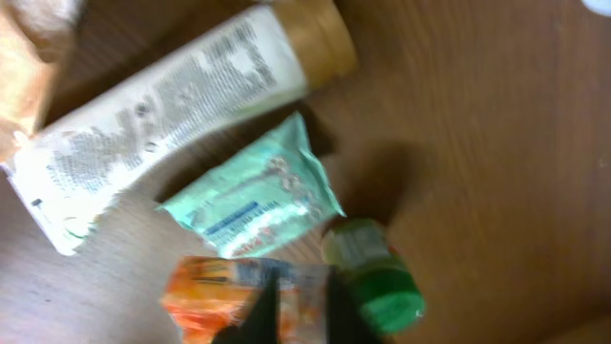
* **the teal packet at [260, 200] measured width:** 0.099 m.
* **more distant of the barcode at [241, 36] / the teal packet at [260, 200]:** The teal packet.
